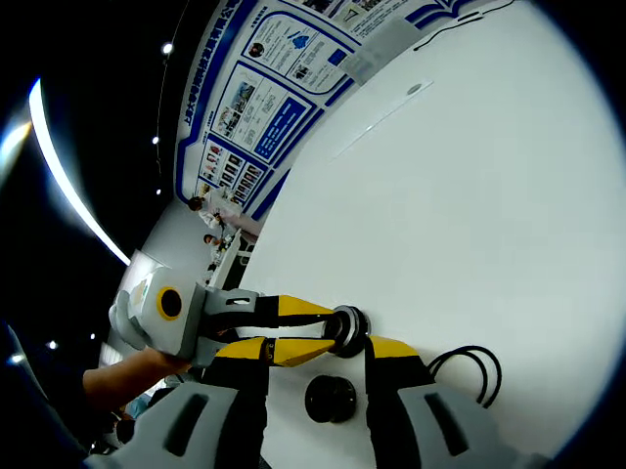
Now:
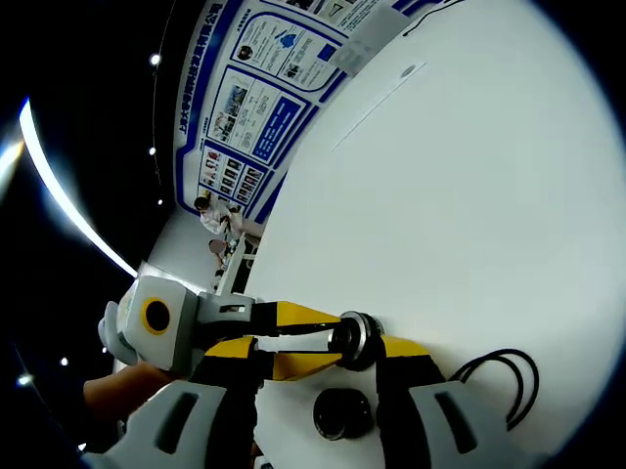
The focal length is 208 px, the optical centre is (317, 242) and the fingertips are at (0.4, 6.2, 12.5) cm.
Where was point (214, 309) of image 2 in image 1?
[221, 301]
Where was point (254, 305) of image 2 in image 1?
[258, 298]
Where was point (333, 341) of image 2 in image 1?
[326, 330]
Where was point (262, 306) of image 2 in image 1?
[265, 299]
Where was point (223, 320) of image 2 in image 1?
[229, 312]
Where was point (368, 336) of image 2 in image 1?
[357, 326]
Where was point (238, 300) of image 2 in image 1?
[243, 294]
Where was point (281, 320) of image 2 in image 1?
[282, 312]
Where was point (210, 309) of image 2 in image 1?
[217, 301]
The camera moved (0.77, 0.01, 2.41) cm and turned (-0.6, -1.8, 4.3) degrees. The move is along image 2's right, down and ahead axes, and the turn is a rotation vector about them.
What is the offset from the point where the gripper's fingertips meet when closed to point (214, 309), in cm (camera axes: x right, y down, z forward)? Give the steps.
In image 1: (221, 301)
Lens distortion: too large to triangulate
Estimated depth ≈ 15.7 cm
Right of the camera ≈ -8.8 cm
Down from the camera ≈ 5.7 cm
From the fingertips = (right, down, depth) - fingertips = (-8.8, 5.7, 15.7) - (0.4, 6.2, 12.5) = (-9.2, -0.5, 3.2) cm
Between the fingers? no
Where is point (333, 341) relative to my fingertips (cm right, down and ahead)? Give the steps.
In image 1: (326, 330)
Lens distortion: small
With the camera's turn undone = (326, 330) rotated by (0.6, 1.8, -4.3) degrees = (339, 326)
Parallax in y = 326 - 341 = -15 px
Pixels from centre = 326 - 242 = 84 px
Depth = (focal length * move down - pixels from centre * move ahead) / parallax = (208 * 0.01 - 84 * 2.41) / (-15) = (2.08 - 202.44) / (-15) = -200.36 / (-15) = 13.4 cm
Right of the camera ≈ 1.1 cm
Down from the camera ≈ 7.0 cm
From the fingertips = (right, down, depth) - fingertips = (1.1, 7.0, 13.4) - (0.4, 6.2, 12.5) = (0.7, 0.8, 0.9) cm
Between the fingers? maybe
